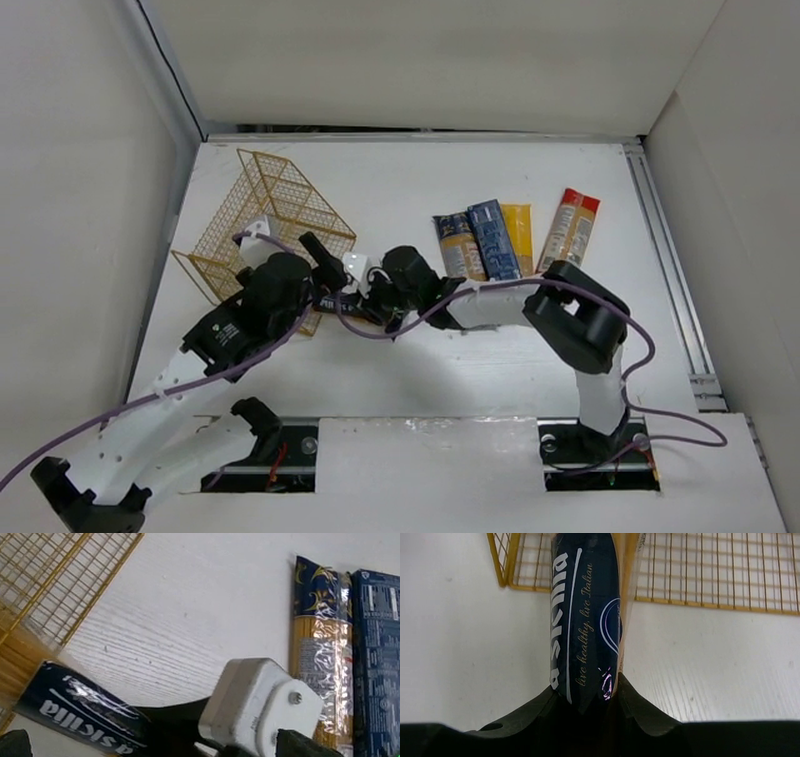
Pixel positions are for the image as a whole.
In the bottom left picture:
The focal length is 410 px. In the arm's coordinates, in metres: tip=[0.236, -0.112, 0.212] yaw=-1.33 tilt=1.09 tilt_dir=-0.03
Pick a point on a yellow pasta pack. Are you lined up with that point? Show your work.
Yellow pasta pack: pixel (79, 714)
Where the gripper would land if lowered vertically: (43, 744)
Error right in the image: about 0.008 m
Error up in the image: about 0.019 m
Image right, in the arm's axes = (cos(yaw), sin(yaw)) = (cos(-1.33), sin(-1.33)) = (0.238, -0.971)
Image up, in the arm's axes = (-sin(yaw), cos(yaw)) = (0.971, 0.238)
Move = error right * image right + error up * image up = 0.008 * (0.238, -0.971) + 0.019 * (0.971, 0.238) = (0.020, -0.003) m
Target = tip + move = (0.236, -0.112) + (0.020, -0.003) = (0.256, -0.115) m
Length of the move = sqrt(0.020^2 + (-0.003)^2) = 0.02022 m
Lined up (within 0.02 m)? 0.02022 >= 0.02, so no
